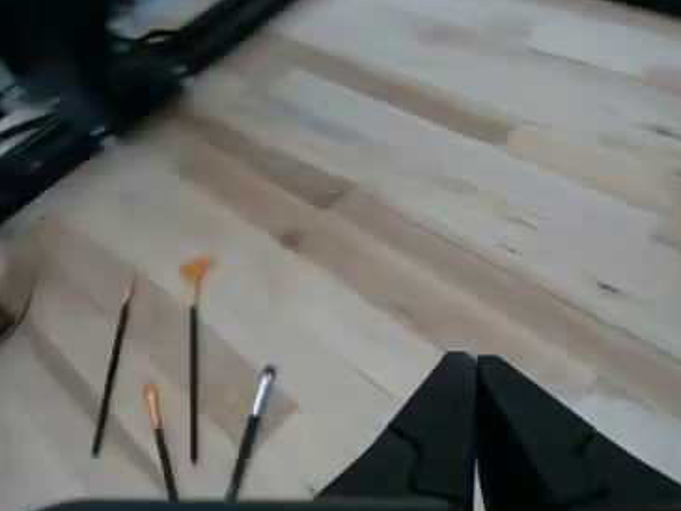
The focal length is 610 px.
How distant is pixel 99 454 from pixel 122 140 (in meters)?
0.357

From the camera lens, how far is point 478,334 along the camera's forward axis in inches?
15.73

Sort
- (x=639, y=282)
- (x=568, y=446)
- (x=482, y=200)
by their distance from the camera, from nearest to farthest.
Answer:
(x=568, y=446) → (x=639, y=282) → (x=482, y=200)

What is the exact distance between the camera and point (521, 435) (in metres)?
0.071

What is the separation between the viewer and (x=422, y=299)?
0.431 meters

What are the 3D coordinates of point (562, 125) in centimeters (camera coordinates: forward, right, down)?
(49.6, 18.8, -11.0)

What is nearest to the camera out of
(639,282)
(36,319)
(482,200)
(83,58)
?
(639,282)

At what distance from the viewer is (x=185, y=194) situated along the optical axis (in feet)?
1.928

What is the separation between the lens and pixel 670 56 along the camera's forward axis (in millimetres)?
507

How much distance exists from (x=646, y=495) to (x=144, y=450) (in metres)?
0.420

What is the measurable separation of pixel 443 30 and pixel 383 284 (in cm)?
32.4

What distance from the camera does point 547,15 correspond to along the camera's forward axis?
0.595m

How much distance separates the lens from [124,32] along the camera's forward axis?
0.785 m

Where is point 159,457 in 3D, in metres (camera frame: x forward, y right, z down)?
(0.418, -0.119, 0.136)

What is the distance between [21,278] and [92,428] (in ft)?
0.583

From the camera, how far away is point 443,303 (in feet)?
1.393

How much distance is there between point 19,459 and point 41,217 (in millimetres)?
262

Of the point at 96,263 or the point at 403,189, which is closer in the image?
the point at 403,189

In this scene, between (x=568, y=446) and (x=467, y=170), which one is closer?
(x=568, y=446)

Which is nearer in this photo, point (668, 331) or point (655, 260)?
point (668, 331)

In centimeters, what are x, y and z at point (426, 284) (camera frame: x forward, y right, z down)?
(43.9, 6.4, 2.1)

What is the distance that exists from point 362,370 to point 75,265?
0.304 metres

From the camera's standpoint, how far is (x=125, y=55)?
0.664 meters
